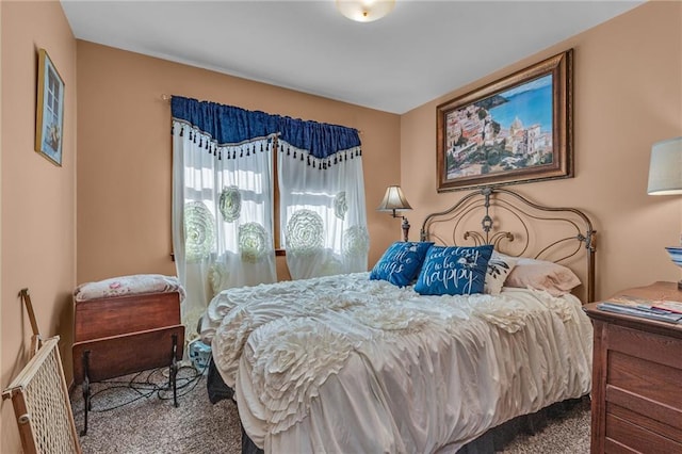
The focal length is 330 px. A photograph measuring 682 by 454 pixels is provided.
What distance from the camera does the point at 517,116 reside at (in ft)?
8.82

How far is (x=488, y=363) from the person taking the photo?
4.95 ft

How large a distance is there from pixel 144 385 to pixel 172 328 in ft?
2.25

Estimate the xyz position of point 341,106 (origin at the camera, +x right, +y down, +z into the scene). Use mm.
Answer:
(6, -1330, 3613)

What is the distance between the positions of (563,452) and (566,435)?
0.16 meters

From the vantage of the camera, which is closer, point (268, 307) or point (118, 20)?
point (268, 307)

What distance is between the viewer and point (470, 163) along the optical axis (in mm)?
3084

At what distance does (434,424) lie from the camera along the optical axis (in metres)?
1.31

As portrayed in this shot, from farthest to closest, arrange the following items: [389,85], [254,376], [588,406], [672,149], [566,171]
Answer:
1. [389,85]
2. [566,171]
3. [588,406]
4. [672,149]
5. [254,376]

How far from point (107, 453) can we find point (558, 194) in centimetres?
323

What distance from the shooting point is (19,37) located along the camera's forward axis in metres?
1.37

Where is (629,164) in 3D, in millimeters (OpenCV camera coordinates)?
(1837, -397, 2094)

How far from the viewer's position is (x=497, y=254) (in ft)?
8.43

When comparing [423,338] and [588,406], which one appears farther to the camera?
[588,406]

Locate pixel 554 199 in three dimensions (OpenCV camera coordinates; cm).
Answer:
(162, -21, 249)

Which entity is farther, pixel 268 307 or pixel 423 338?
pixel 268 307

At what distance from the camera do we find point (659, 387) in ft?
4.06

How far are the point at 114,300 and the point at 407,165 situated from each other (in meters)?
3.12

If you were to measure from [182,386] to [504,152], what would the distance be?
122 inches

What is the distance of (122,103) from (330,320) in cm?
236

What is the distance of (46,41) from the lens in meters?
1.71

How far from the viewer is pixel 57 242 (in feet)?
6.30

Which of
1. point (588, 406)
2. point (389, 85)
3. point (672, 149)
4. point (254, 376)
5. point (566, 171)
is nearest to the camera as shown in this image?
point (254, 376)
